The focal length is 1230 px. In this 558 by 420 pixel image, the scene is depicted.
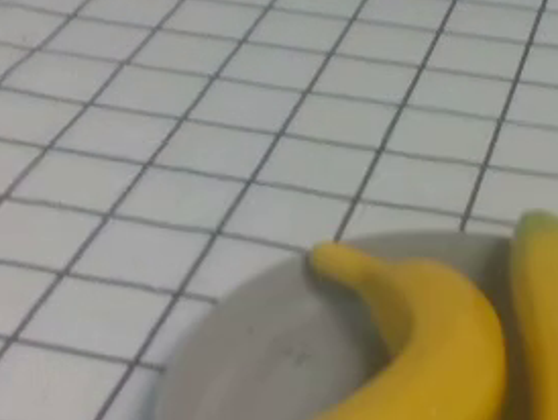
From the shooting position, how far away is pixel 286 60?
628 mm

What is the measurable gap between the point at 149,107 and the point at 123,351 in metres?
0.169

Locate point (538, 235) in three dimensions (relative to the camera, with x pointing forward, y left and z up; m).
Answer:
(0.445, -0.095, -0.009)

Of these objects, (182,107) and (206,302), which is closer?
(206,302)

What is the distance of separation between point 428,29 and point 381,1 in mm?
41

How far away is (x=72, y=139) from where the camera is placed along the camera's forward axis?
1.898 feet

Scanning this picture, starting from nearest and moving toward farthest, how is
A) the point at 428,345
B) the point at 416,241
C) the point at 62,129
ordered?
1. the point at 428,345
2. the point at 416,241
3. the point at 62,129

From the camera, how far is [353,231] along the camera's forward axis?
0.511 meters

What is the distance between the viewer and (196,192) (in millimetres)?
540

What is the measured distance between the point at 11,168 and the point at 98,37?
11.9cm

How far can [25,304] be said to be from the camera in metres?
0.488

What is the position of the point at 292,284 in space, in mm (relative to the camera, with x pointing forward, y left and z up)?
(467, -5, -28)

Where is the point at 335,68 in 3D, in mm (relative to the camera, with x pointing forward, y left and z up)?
(618, -28, 71)

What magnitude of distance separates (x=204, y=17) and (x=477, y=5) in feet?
0.486

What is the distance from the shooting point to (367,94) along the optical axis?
597 mm

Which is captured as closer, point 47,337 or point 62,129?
point 47,337

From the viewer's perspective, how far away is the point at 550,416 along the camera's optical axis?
37.6cm

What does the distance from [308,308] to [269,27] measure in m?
0.232

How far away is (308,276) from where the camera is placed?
1.543 ft

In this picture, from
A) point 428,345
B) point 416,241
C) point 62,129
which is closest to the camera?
point 428,345

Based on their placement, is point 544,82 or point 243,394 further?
point 544,82

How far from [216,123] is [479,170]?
0.127m

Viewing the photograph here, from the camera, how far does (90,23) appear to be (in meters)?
0.669
